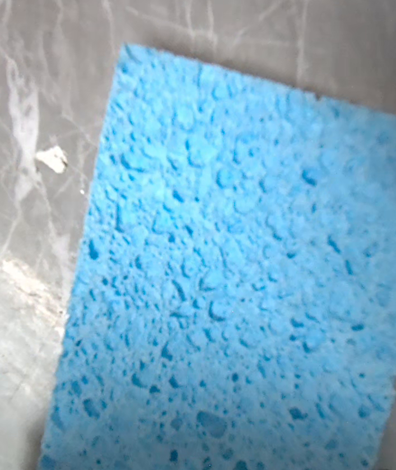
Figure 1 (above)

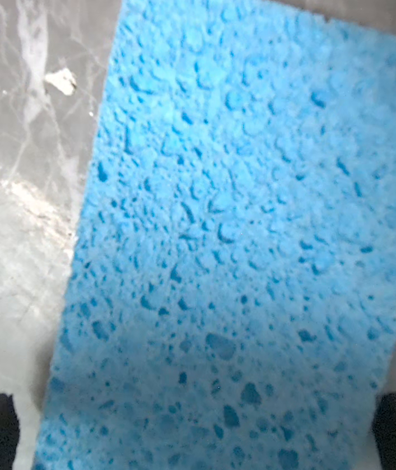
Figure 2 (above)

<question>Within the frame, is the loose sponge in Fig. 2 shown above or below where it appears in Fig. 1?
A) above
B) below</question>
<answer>A) above</answer>
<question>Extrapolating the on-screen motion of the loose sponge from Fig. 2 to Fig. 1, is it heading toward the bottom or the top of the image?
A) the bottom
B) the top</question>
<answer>A) the bottom</answer>
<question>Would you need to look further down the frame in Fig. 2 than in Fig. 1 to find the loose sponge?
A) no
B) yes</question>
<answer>A) no</answer>
